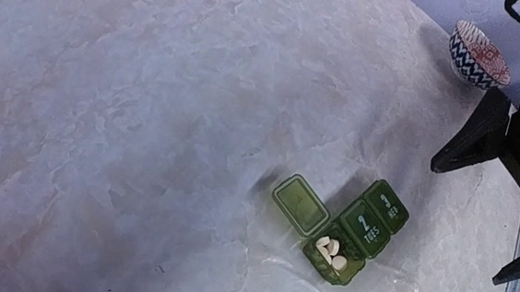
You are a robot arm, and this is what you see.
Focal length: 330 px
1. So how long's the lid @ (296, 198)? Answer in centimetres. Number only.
4.1
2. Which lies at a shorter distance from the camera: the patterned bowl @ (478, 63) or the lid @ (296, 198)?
lid
